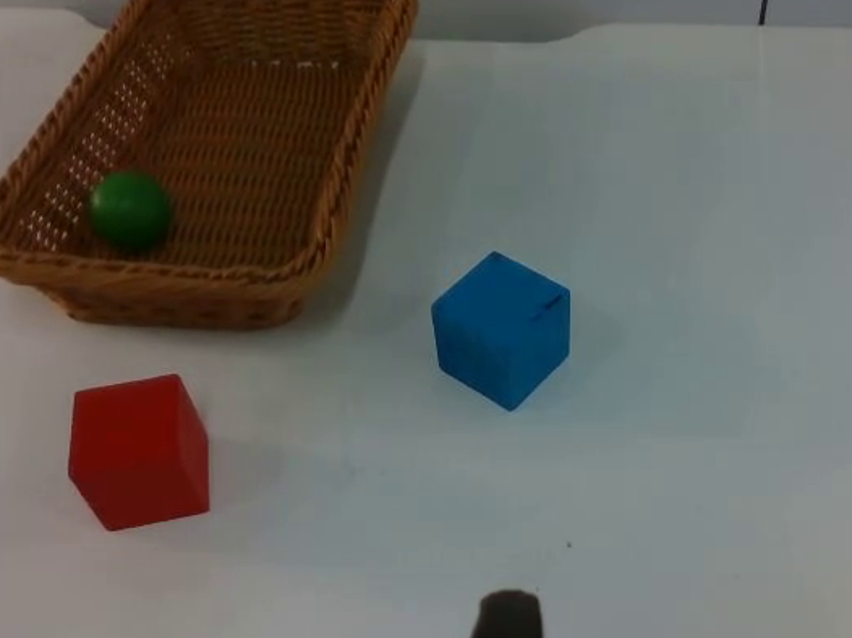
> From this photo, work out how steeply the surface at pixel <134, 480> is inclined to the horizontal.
85°.
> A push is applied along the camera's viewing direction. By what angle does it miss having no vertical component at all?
45°.
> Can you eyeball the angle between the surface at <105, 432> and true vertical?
88°.
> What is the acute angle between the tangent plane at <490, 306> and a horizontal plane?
1°.
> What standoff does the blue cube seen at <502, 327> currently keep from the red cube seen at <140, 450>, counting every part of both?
4.6 in.
